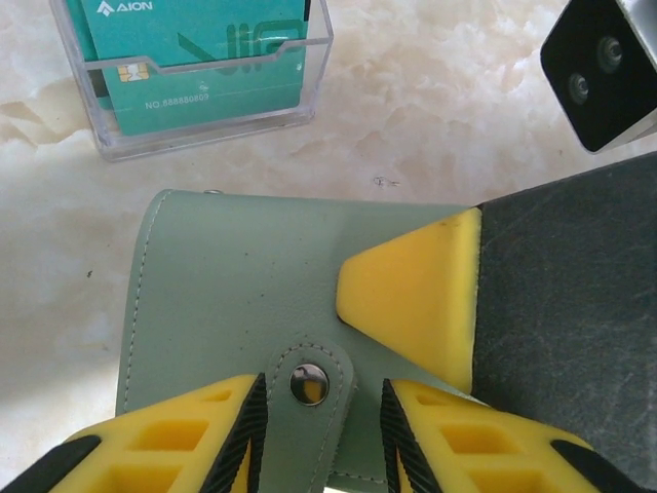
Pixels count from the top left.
<question>Tool tip moves 6 cm along its heading. Still short of the card holder @ (x=147, y=107) afterwards? Write 1 for yes and 0 for no.</question>
<answer>1</answer>
<question>Tool tip moves 7 cm along its heading. Still short of the teal card @ (x=177, y=33) afterwards? Write 1 for yes and 0 for no.</question>
<answer>1</answer>
<question>alignment move for the teal card @ (x=177, y=33)? Answer in a sentence.</question>
<answer>5.8 cm left and 7.9 cm up should do it.</answer>
<question>The card holder @ (x=147, y=107): lateral and vertical shift needed to align the TCP? Tell me briefly.</question>
<answer>7.5 cm left and 5.2 cm up, roughly.</answer>
